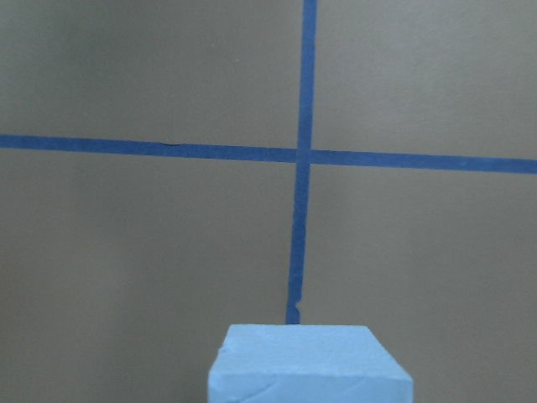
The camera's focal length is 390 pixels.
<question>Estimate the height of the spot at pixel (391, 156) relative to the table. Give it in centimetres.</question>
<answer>Roughly 0.0 centimetres.</answer>
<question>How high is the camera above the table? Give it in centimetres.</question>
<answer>Roughly 26.4 centimetres.</answer>
